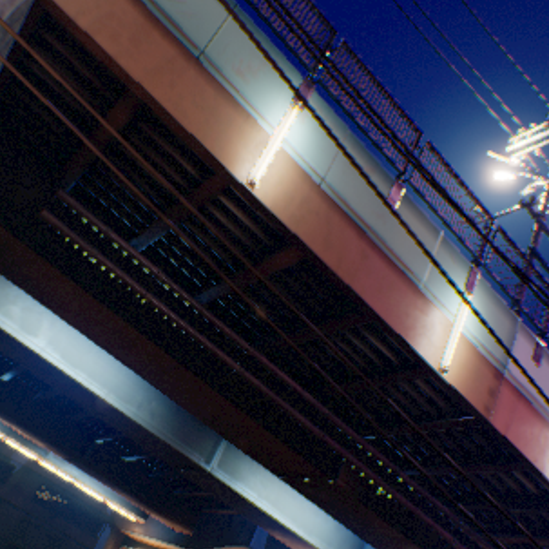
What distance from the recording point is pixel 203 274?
11616mm

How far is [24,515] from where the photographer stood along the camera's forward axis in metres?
41.7

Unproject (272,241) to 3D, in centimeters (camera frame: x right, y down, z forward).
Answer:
(-9, -51, 1044)

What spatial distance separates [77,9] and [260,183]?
11.5 ft

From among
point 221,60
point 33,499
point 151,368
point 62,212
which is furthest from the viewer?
point 33,499

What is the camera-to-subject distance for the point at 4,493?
41.4 meters

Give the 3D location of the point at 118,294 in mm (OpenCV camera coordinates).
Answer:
(-3074, 420, 11055)

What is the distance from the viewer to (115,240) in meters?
10.9

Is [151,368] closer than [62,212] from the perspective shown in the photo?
No

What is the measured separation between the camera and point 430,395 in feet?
40.0

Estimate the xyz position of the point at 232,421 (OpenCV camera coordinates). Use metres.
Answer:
(-0.99, 3.40, 12.96)

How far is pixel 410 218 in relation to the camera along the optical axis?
37.7ft

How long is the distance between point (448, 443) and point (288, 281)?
5.69 metres

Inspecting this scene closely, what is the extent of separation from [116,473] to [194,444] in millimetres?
11512

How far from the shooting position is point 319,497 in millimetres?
14768

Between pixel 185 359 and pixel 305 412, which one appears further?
pixel 305 412

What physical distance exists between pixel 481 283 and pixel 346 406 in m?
3.94

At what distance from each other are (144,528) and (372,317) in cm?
2727

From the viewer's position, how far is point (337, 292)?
422 inches

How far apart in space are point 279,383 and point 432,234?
444 cm

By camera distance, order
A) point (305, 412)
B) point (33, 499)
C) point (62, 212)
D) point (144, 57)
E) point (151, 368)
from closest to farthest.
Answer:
point (144, 57), point (62, 212), point (151, 368), point (305, 412), point (33, 499)

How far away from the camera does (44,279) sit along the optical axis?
1101 centimetres
